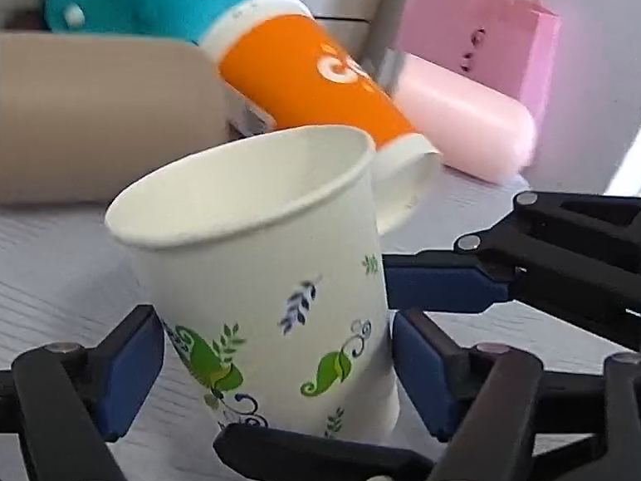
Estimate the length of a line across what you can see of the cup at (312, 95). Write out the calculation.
Physical size ≈ 15.2 cm
Edges: (232, 8), (415, 207)
Size in pixels = √((415 − 232)² + (207 − 8)²) = 270 px
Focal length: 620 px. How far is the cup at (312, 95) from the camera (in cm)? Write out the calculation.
Distance from the camera = focal length × physical size / size in pixels = 620 × 15.2 / 270 = 34.9 cm
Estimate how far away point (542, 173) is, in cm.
93.9
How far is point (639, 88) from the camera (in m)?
0.773
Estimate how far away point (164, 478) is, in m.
0.179
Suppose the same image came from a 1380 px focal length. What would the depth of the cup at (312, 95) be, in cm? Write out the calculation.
Distance from the camera = focal length × physical size / size in pixels = 1380 × 15.2 / 270 = 77.7 cm
